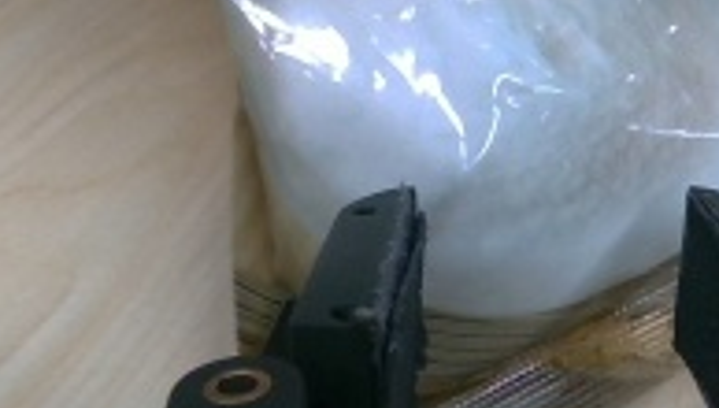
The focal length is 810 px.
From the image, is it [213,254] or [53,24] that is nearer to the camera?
[213,254]

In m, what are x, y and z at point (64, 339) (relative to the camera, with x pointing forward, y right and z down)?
(0.141, -0.048, 0.022)

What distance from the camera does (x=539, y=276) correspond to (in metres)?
0.098

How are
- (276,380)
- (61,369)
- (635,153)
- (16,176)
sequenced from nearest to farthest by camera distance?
(276,380) < (635,153) < (61,369) < (16,176)

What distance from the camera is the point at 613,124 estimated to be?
0.097 m

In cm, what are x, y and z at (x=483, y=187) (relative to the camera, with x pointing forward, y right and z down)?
(9.7, 1.5, -0.2)

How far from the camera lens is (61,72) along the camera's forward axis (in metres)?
0.170

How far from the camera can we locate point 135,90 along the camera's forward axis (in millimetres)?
166

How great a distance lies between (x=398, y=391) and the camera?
79mm

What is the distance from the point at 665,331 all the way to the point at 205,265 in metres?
0.079

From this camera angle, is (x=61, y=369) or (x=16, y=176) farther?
(x=16, y=176)

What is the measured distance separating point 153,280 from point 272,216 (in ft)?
0.151

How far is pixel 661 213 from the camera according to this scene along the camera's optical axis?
0.322 ft

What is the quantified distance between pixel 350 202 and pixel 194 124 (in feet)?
0.242

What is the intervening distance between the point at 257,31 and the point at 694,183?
0.058 m

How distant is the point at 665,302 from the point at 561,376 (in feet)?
0.057

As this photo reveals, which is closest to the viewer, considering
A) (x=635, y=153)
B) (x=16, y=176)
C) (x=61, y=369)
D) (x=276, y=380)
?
(x=276, y=380)

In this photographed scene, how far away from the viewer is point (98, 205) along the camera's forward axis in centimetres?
15.3

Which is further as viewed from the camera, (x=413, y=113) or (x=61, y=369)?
(x=61, y=369)

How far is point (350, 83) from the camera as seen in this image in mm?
99

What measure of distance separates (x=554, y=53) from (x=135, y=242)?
84mm

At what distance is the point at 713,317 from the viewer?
0.268 ft

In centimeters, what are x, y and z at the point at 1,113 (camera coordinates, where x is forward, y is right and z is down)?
(16.6, -6.8, -1.7)
